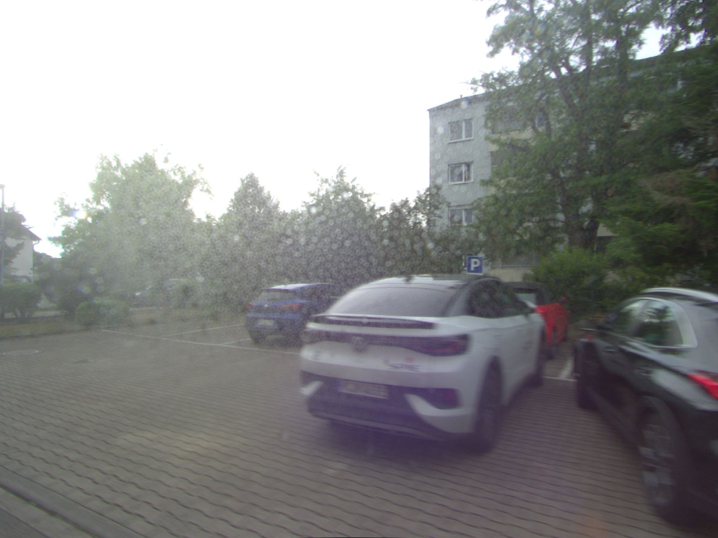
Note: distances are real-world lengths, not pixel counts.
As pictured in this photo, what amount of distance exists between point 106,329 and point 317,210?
1247cm

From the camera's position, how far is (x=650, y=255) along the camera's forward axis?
34.5 ft

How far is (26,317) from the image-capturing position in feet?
48.4

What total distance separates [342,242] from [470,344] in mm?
20523

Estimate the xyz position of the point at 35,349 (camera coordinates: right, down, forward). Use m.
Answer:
(-7.33, 1.76, 9.80)

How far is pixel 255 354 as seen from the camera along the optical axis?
368 inches

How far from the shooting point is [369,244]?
26465 millimetres

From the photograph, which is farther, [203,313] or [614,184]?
[203,313]

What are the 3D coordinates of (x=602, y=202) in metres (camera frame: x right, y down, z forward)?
(8.70, -2.28, 15.96)

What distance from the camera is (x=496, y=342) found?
13.8 ft

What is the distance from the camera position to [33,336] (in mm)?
11592

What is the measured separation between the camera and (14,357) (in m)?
8.88

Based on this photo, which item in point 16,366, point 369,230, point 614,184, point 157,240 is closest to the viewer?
point 16,366

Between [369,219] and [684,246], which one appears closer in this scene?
[684,246]

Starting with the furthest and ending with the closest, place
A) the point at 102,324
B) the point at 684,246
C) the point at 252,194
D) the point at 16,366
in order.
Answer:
the point at 252,194
the point at 102,324
the point at 684,246
the point at 16,366

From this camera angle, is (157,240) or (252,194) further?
(252,194)

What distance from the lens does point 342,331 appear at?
391 centimetres

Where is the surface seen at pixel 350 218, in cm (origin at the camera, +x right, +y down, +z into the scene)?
(-46, -259, 2369)

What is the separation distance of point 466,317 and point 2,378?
7.40m

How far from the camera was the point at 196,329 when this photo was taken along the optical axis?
13.4 metres

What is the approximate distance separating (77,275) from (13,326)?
2.97 m

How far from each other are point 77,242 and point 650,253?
1732 cm

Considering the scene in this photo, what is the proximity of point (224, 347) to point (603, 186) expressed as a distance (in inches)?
531
